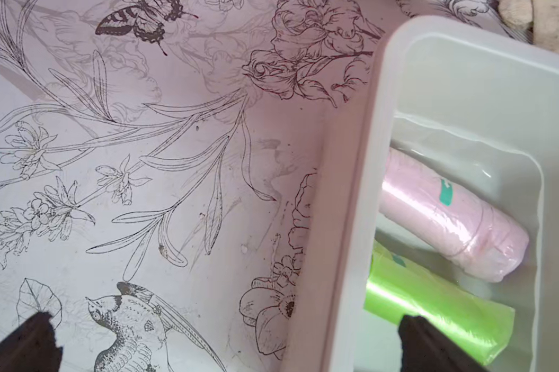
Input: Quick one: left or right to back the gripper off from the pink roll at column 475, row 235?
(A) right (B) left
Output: (B)
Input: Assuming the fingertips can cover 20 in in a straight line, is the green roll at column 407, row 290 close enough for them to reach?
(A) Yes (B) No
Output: (A)
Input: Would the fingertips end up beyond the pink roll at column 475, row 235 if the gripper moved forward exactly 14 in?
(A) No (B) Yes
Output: (B)
